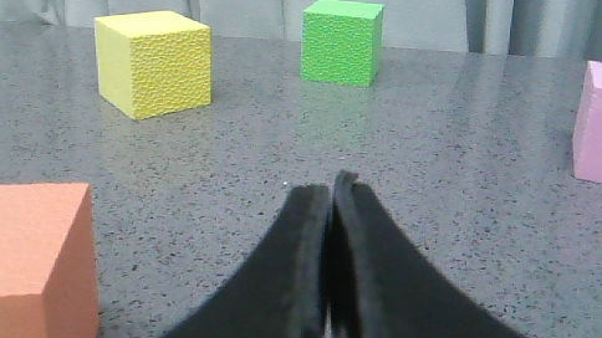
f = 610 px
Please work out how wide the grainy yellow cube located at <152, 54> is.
It's about 8.2 centimetres across.
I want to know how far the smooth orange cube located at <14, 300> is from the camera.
About 15.6 centimetres from the camera.
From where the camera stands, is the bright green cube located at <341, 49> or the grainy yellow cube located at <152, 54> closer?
The grainy yellow cube is nearer.
